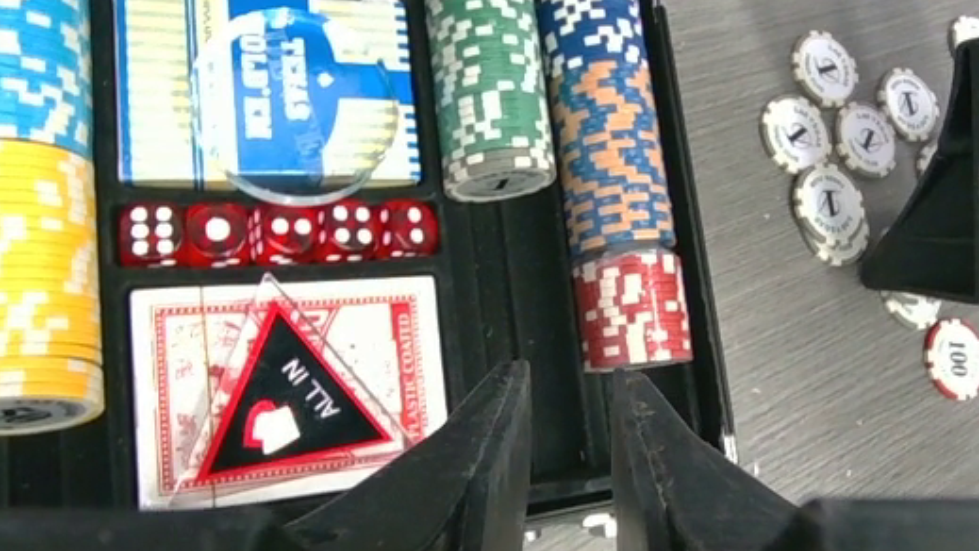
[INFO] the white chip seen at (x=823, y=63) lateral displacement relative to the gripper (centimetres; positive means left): -12.3
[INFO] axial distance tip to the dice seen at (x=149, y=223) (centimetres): 8.5
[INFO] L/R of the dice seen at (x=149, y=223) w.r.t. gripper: left
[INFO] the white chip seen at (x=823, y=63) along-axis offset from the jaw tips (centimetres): 25.8
